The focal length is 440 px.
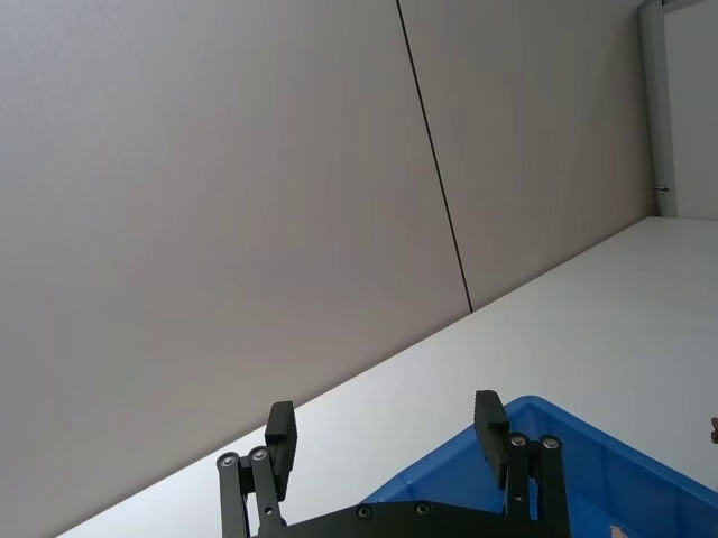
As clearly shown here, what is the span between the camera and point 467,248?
0.634m

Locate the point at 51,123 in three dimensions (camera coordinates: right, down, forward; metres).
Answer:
(-0.281, -0.126, 0.397)

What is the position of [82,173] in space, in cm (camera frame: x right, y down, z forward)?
(-26.2, -8.4, 41.3)

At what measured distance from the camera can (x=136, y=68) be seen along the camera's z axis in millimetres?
422

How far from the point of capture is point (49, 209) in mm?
404

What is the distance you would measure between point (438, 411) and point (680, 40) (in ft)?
2.162

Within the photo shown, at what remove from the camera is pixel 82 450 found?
1.443 ft

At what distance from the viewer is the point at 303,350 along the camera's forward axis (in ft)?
1.774

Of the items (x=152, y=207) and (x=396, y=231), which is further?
(x=396, y=231)

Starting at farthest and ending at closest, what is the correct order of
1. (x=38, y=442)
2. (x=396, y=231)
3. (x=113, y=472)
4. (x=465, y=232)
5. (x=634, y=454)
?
(x=465, y=232), (x=396, y=231), (x=113, y=472), (x=38, y=442), (x=634, y=454)

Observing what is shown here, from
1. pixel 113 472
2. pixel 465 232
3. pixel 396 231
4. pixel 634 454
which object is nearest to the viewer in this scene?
pixel 634 454

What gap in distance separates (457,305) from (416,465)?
1.186ft

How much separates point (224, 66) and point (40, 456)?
42.8 centimetres

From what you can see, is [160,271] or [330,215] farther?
[330,215]

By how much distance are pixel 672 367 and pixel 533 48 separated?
1.506 ft

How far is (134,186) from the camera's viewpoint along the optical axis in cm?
43.4

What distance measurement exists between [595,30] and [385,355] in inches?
23.19

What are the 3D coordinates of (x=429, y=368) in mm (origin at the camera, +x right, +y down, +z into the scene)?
(84, 131, 545)

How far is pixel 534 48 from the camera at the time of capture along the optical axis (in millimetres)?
630

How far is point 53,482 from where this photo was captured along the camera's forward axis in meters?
0.432

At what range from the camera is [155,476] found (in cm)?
47.8

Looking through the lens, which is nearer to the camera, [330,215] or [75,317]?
[75,317]

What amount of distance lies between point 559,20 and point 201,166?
1.814 ft
